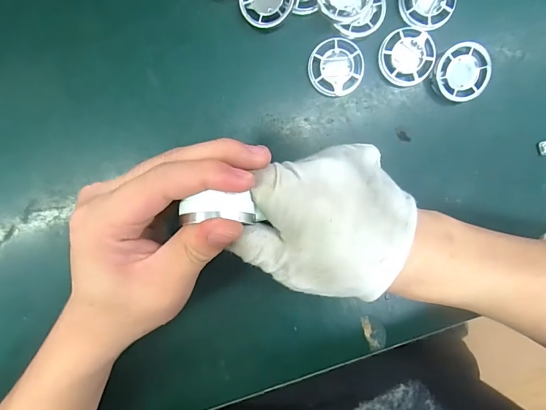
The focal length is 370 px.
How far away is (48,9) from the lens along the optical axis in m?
0.261

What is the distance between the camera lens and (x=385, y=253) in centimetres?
19.4

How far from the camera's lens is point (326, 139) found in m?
0.279

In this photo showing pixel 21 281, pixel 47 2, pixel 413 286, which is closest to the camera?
pixel 413 286

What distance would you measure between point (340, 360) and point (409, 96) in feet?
0.694

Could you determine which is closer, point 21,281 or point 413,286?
point 413,286

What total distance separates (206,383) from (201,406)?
20mm

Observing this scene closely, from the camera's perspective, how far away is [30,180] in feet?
0.921

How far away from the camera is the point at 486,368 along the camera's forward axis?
0.850m

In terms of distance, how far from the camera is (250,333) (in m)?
0.284

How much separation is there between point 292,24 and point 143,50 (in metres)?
0.109

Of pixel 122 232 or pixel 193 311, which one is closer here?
pixel 122 232

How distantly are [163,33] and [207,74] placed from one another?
4.1cm

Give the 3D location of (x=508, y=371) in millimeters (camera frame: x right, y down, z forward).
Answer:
(524, 369, 818)

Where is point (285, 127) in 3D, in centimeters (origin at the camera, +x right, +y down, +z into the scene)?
(1.0, -5.9, 27.8)

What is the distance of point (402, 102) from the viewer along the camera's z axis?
0.892 feet

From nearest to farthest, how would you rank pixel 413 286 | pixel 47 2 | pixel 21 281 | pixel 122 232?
pixel 122 232 < pixel 413 286 < pixel 47 2 < pixel 21 281

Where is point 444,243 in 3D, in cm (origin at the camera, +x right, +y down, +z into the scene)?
(9.8, 2.2, 21.1)

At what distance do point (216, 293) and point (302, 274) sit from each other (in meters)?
0.116

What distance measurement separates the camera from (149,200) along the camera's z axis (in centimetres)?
17.2

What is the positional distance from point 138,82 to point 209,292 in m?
0.167

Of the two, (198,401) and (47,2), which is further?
(198,401)

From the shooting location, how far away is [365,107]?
0.274 m
